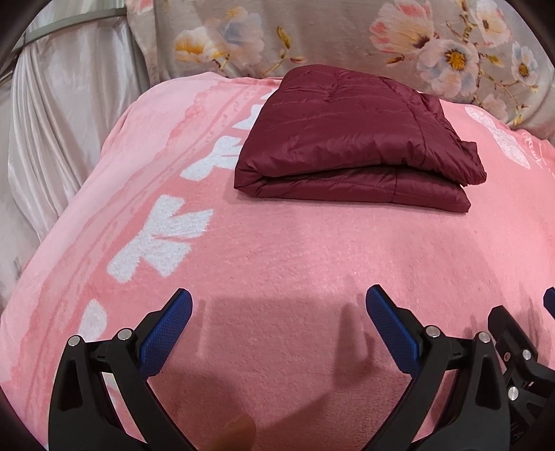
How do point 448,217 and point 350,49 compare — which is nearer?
point 448,217

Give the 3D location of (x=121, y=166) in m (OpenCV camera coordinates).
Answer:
(-0.303, -0.114, 0.323)

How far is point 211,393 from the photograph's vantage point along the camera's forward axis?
0.301ft

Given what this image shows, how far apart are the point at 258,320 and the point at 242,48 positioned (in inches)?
24.86

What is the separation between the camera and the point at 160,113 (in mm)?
384

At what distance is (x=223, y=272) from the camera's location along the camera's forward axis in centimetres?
15.2

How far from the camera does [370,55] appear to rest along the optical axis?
374 mm

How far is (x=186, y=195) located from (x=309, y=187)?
0.140 meters

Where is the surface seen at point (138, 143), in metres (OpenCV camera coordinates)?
(-0.295, -0.174, 0.359)

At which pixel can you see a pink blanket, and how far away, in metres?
[277, 250], 0.161 metres

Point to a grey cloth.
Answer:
(347, 31)

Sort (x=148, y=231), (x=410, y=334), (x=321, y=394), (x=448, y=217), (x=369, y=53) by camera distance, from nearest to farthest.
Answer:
(x=410, y=334) < (x=321, y=394) < (x=448, y=217) < (x=148, y=231) < (x=369, y=53)

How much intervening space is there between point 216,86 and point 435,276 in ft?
1.863

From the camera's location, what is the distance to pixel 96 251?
178 mm

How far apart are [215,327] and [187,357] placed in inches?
1.16

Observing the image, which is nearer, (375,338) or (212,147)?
(375,338)

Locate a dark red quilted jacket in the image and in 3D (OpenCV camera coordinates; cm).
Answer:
(353, 146), at (6.0, -6.2, 15.2)

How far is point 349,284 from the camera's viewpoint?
0.436 feet

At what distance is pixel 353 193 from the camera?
175 mm

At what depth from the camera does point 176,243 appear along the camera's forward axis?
0.177 metres

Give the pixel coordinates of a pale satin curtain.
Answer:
(62, 115)
